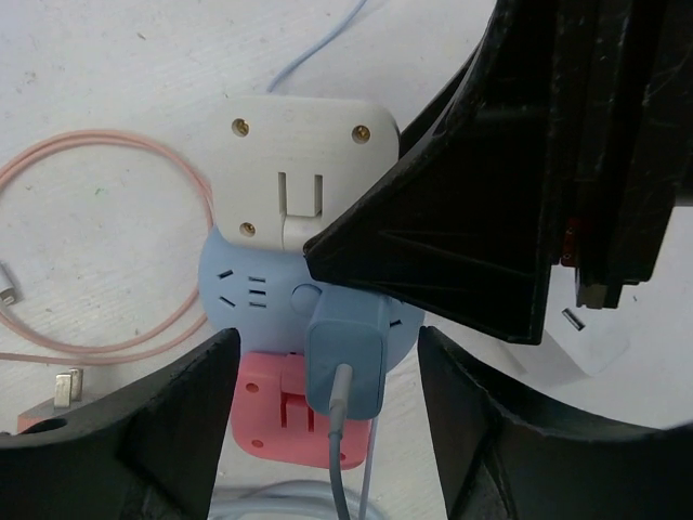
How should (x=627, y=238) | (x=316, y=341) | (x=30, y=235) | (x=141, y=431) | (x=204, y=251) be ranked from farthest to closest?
(x=30, y=235) > (x=204, y=251) > (x=316, y=341) > (x=627, y=238) > (x=141, y=431)

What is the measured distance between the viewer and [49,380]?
0.212 meters

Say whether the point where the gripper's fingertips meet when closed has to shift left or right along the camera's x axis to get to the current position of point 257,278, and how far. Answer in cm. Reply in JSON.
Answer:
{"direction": "left", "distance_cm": 3.3}

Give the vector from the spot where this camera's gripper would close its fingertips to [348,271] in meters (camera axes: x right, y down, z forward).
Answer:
(0.006, -0.022, -0.002)

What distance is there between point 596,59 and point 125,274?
0.741 feet

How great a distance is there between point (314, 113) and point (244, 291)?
8.5cm

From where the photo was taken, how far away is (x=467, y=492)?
92 mm

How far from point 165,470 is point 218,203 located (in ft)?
0.298

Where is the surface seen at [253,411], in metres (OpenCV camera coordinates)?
(-0.045, 0.066, 0.189)

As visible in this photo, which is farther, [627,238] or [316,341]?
[316,341]

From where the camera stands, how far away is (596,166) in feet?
0.264

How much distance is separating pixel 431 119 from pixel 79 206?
0.609ft

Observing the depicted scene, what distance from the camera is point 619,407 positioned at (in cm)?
28.4

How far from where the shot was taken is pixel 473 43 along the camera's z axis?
0.276 m

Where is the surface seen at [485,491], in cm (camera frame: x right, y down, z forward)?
(2.5, 4.3, 7.9)

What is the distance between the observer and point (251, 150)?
5.48 inches

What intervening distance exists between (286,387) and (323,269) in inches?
2.48

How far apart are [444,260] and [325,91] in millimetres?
170

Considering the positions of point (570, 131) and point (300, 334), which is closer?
point (570, 131)

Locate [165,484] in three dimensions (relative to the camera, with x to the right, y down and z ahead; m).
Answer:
(-0.039, 0.045, 0.085)

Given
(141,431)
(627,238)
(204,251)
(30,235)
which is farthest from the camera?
(30,235)

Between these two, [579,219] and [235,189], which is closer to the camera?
[579,219]

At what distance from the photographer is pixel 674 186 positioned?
87 millimetres

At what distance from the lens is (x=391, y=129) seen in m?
0.133

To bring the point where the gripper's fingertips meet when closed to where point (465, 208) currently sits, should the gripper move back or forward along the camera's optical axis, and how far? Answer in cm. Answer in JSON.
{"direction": "back", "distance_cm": 3.9}

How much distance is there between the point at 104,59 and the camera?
226mm

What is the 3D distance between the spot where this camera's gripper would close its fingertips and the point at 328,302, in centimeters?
1.1
